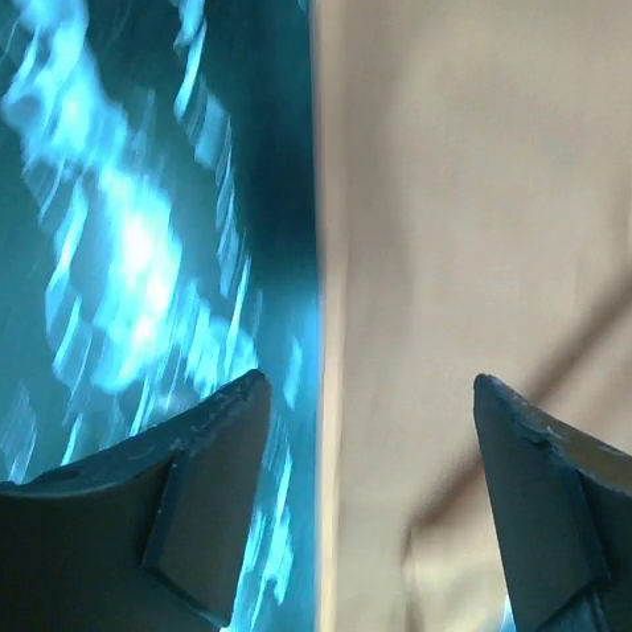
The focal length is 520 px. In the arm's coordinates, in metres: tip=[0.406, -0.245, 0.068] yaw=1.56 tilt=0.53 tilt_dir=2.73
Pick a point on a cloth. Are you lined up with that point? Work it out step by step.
Cloth: at (559, 179)
Where the gripper would land: (344, 316)
Offset right in the picture ≈ 0.082 m
Offset up in the picture ≈ 0.051 m
Picture right, in the arm's axes = (cos(yaw), sin(yaw)) = (cos(1.56), sin(1.56)) = (0.011, 1.000)
Picture up, in the arm's axes = (-sin(yaw), cos(yaw)) = (-1.000, 0.011)
Move = offset right × picture right + offset up × picture up = 0.082 × (0.011, 1.000) + 0.051 × (-1.000, 0.011) = (-0.050, 0.083) m
Target = tip + move = (0.406, -0.245) + (-0.050, 0.083) = (0.356, -0.162) m
Length of the move = √((-0.050)² + 0.083²) = 0.097 m
Lined up (within 0.02 m)? 0.097 ≥ 0.02, so no
